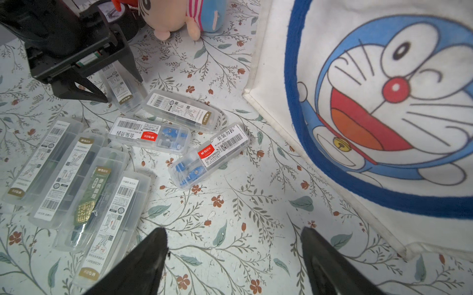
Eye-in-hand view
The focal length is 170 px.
How far away from the fingertips is the canvas bag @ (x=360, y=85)? 15.1 centimetres
how far left right up down to get on the paper barcode label @ (x=99, y=251) 16.5 centimetres left, 11.0 centimetres down
How deep is the paper barcode label @ (x=99, y=251) relative to the fingertips, in the gripper's pointing direction? 6.1 centimetres
